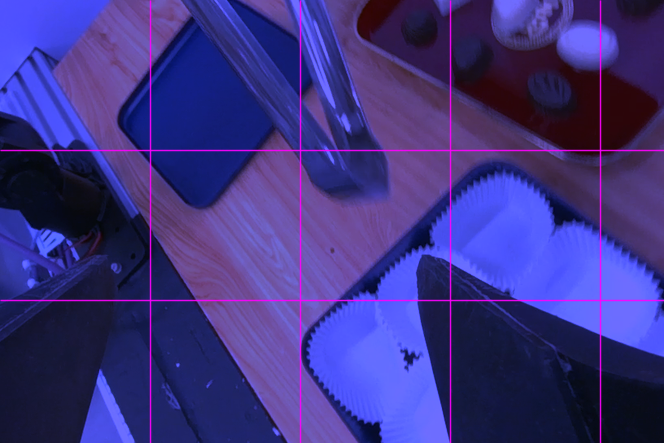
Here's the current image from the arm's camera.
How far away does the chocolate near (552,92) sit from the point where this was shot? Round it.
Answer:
35 cm.
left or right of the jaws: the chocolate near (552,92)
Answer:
Right.
